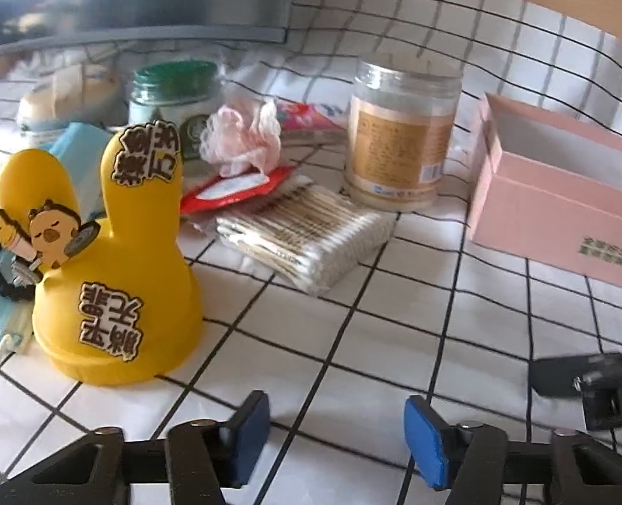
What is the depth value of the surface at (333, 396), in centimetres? 16.5cm
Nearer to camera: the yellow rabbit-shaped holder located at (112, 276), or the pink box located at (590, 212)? the yellow rabbit-shaped holder
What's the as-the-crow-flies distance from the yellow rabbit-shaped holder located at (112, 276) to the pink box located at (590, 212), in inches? 10.3in
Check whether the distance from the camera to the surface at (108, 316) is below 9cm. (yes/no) no
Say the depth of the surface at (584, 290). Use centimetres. 23.8cm
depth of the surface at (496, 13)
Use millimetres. 397mm
